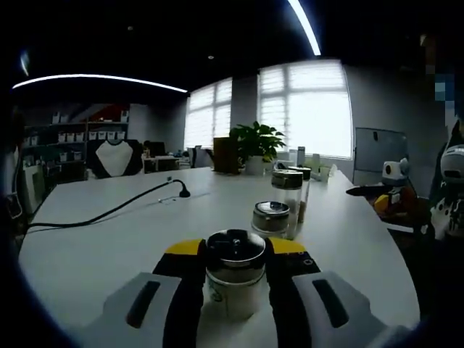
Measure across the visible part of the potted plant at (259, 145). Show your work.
Real span ≈ 31.8 cm
Endpoints: (237, 154), (281, 138)
Span in pixels = √((281 - 237)² + (154 - 138)²) = 47 px
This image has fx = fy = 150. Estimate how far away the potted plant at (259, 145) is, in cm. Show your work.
Depth = focal length × real span / span in pixels = 150 × 31.8 / 47 = 101.5 cm
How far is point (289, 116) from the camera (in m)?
2.336
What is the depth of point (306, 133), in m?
2.214
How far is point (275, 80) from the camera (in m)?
2.365
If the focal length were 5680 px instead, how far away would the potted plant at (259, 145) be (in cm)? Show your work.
Depth = focal length × real span / span in pixels = 5680 × 31.8 / 47 = 3843.1 cm
